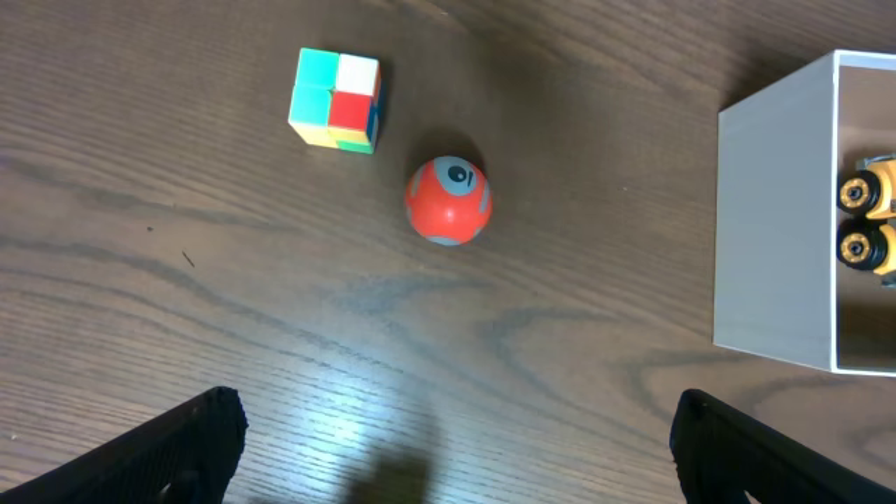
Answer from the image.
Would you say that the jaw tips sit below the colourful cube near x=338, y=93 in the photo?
Yes.
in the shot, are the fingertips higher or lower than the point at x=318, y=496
The fingertips are higher in the shot.
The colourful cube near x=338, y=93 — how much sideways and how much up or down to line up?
7.1 cm to the left and 3.6 cm up to line up with the colourful cube near x=338, y=93.
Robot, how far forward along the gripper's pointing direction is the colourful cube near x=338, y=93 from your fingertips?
Something like 23.0 cm.
